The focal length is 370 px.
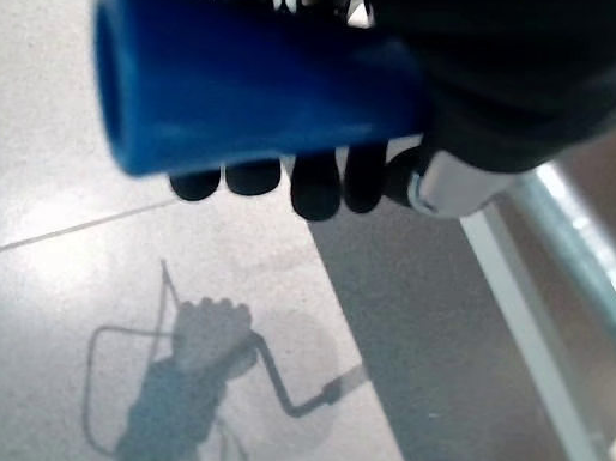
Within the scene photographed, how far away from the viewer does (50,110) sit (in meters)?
0.41

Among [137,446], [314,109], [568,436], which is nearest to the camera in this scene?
[314,109]

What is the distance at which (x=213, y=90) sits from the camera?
0.07 m

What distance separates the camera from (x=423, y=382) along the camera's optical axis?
1.627 ft

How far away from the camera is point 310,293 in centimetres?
47.1

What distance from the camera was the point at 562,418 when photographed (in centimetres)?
38.4

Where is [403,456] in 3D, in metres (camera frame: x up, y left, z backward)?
(-0.276, -0.115, -0.452)

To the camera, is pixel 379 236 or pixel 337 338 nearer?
pixel 337 338

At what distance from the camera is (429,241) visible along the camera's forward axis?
0.58 metres

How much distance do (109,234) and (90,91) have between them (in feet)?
0.58

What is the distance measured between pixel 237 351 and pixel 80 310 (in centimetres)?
16.4

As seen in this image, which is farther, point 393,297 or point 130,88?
point 393,297

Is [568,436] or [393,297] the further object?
[393,297]

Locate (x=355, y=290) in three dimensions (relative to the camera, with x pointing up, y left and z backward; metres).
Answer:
(-0.081, -0.063, -0.499)

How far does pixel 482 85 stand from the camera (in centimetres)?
6.3

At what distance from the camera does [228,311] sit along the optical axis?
42.3cm

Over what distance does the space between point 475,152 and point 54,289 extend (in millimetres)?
409

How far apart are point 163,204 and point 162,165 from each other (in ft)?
1.24

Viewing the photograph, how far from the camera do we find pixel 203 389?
1.274 feet

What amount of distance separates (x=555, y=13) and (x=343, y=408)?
460mm

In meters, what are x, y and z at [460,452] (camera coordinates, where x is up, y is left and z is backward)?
(-0.289, -0.198, -0.485)

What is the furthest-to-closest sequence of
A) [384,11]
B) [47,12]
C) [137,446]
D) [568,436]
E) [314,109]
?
[47,12]
[568,436]
[137,446]
[314,109]
[384,11]

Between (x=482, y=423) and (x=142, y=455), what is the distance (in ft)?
1.42
